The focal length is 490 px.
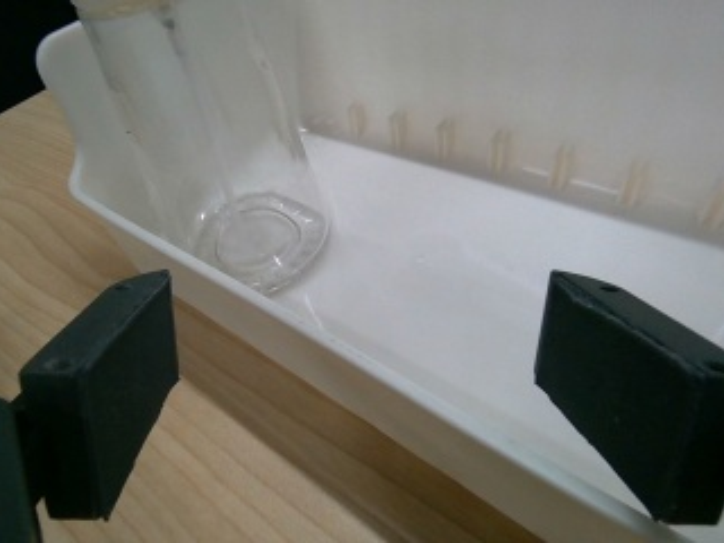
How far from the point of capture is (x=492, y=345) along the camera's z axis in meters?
0.158

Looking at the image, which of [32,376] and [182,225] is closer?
[32,376]

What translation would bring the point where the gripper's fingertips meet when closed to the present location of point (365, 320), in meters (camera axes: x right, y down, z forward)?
(0.003, 0.010, 0.057)

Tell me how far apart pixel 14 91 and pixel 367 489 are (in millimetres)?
1154

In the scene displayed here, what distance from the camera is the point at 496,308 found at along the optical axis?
16.7 centimetres

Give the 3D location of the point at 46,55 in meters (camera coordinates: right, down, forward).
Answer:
(-0.105, -0.072, 0.153)

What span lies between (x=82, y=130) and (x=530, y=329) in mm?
168

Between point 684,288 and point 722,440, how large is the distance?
0.110 meters

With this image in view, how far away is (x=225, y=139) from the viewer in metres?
0.150

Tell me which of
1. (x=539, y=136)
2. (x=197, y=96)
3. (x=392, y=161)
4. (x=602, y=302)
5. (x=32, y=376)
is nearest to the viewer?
(x=32, y=376)

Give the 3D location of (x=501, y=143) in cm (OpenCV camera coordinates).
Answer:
(5.6, -5.2, 20.6)

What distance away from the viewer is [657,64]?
0.161 meters

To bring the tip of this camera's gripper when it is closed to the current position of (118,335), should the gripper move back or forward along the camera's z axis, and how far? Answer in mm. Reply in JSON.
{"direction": "back", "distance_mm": 43}

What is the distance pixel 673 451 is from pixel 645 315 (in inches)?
0.82

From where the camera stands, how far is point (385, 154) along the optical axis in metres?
0.237

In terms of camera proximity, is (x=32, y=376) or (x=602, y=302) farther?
(x=602, y=302)

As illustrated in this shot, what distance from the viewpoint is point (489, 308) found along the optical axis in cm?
16.7

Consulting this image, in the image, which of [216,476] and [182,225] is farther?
[182,225]

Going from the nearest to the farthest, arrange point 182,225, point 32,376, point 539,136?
point 32,376 < point 182,225 < point 539,136

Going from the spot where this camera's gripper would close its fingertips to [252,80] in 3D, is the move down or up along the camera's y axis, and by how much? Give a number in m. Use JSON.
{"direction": "up", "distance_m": 0.065}

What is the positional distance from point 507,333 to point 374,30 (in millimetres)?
140

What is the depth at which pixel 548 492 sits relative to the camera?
3.31 inches

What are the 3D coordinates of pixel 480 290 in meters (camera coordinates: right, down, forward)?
(0.040, 0.007, 0.173)

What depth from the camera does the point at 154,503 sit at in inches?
5.32

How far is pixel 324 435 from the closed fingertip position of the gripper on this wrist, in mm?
53

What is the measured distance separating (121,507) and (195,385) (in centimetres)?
4.2

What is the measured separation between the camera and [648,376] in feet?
0.248
